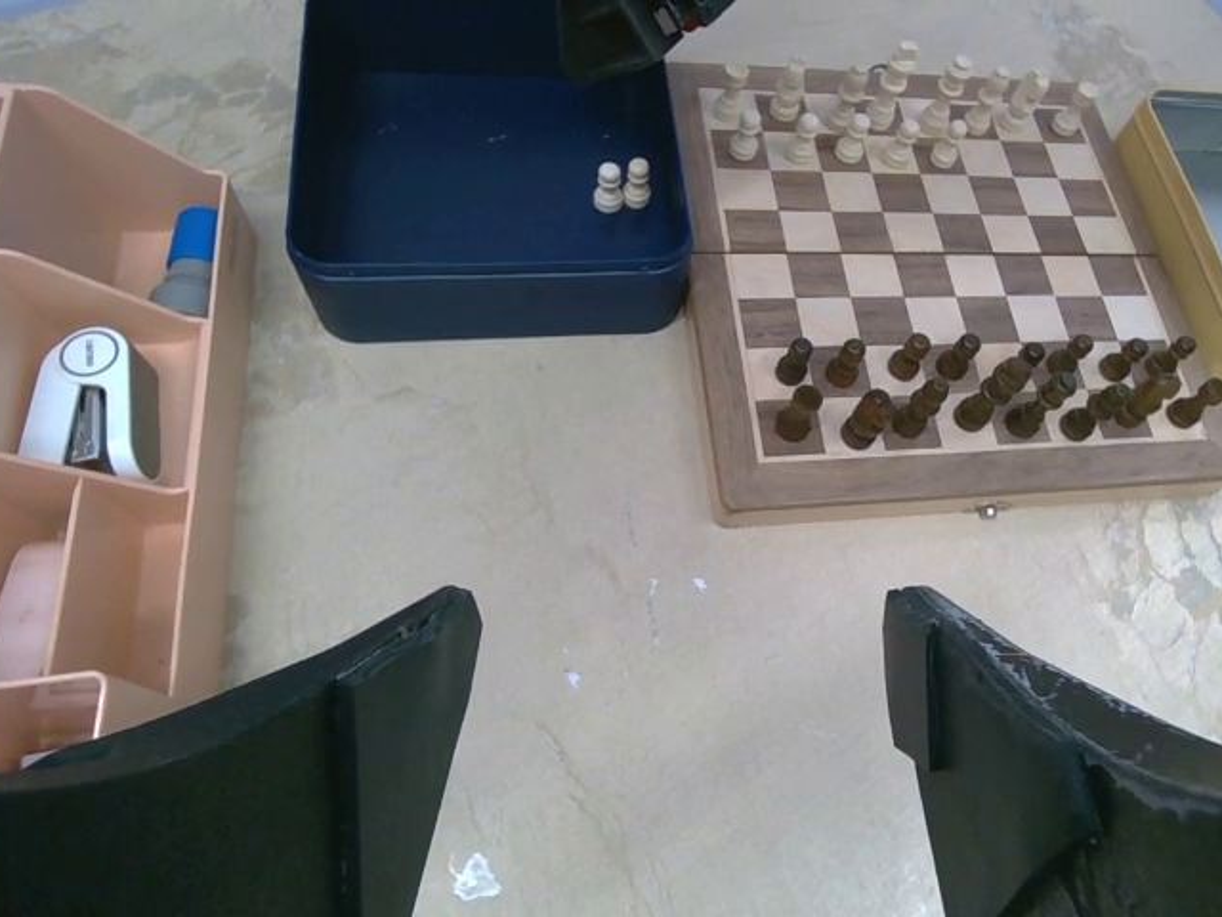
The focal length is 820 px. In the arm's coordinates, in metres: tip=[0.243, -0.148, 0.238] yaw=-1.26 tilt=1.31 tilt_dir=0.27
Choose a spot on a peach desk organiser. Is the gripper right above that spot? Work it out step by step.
Peach desk organiser: pixel (50, 195)
Where the gripper would land: (627, 765)
Offset right in the picture ≈ -0.258 m
Offset up in the picture ≈ 0.210 m
Picture right, in the arm's axes = (cos(yaw), sin(yaw)) = (cos(-1.26), sin(-1.26)) = (0.306, -0.952)
Picture up, in the arm's axes = (-sin(yaw), cos(yaw)) = (0.952, 0.306)
Move = offset right × picture right + offset up × picture up = -0.258 × (0.306, -0.952) + 0.210 × (0.952, 0.306) = (0.121, 0.310) m
Target = tip + move = (0.243, -0.148) + (0.121, 0.310) = (0.364, 0.162) m
Length of the move = √(0.121² + 0.310²) = 0.333 m
Lined up (within 0.02 m)? 0.333 ≥ 0.02, so no
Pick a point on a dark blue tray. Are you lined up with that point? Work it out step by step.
Dark blue tray: pixel (455, 243)
Where the gripper would land: (627, 765)
Offset right in the picture ≈ -0.108 m
Offset up in the picture ≈ 0.258 m
Picture right, in the arm's axes = (cos(yaw), sin(yaw)) = (cos(-1.26), sin(-1.26)) = (0.306, -0.952)
Picture up, in the arm's axes = (-sin(yaw), cos(yaw)) = (0.952, 0.306)
Move = offset right × picture right + offset up × picture up = -0.108 × (0.306, -0.952) + 0.258 × (0.952, 0.306) = (0.213, 0.182) m
Target = tip + move = (0.243, -0.148) + (0.213, 0.182) = (0.456, 0.034) m
Length of the move = √(0.213² + 0.182²) = 0.280 m
Lined up (within 0.02 m)? 0.280 ≥ 0.02, so no
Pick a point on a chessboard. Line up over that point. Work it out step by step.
Chessboard: pixel (993, 249)
Where the gripper would land: (627, 765)
Offset right in the picture ≈ 0.190 m
Offset up in the picture ≈ 0.279 m
Picture right, in the arm's axes = (cos(yaw), sin(yaw)) = (cos(-1.26), sin(-1.26)) = (0.306, -0.952)
Picture up, in the arm's axes = (-sin(yaw), cos(yaw)) = (0.952, 0.306)
Move = offset right × picture right + offset up × picture up = 0.190 × (0.306, -0.952) + 0.279 × (0.952, 0.306) = (0.324, -0.096) m
Target = tip + move = (0.243, -0.148) + (0.324, -0.096) = (0.567, -0.244) m
Length of the move = √(0.324² + (-0.096)²) = 0.338 m
Already lined up (within 0.02 m)? 0.338 ≥ 0.02, so no
